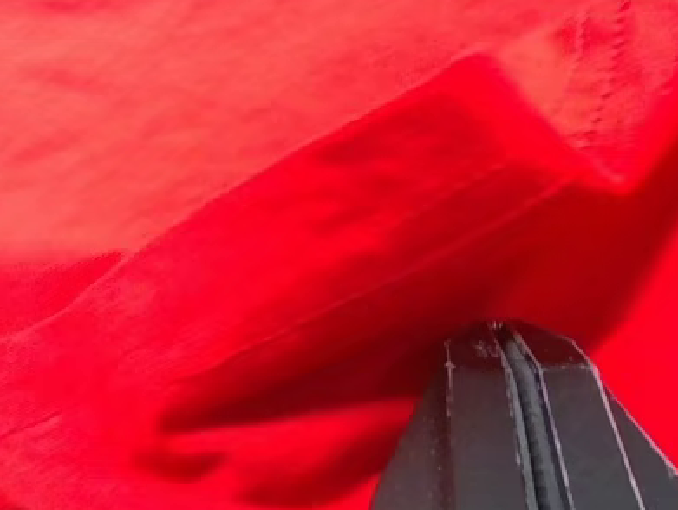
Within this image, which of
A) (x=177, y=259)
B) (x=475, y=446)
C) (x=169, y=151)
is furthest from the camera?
(x=169, y=151)

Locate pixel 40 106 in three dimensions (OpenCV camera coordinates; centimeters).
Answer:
(-6.0, -3.0, 14.9)

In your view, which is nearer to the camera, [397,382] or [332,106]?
[397,382]

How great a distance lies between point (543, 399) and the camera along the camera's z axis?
0.069 m

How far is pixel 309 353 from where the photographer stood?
0.084 m

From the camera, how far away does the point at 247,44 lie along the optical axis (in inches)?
5.43

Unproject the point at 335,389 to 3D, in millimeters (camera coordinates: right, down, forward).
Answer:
(0, 17, 87)

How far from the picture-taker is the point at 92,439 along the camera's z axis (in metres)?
0.086

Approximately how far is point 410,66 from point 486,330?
0.056 metres

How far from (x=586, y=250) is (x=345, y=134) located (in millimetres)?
34

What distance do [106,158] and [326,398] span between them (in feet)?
0.231

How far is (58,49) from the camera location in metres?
0.158

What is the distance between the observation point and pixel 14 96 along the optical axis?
0.153 meters

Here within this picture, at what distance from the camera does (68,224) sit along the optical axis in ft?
0.390

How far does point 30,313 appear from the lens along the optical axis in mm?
106

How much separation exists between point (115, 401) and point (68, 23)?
107mm

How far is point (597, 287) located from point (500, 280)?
1.5 cm

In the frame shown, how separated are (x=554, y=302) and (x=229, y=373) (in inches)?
1.67

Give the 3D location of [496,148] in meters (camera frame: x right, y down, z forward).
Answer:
(0.019, -0.013, 0.080)

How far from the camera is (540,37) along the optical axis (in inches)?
4.27

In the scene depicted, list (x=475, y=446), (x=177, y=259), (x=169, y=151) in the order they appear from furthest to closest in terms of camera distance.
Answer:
(x=169, y=151)
(x=177, y=259)
(x=475, y=446)
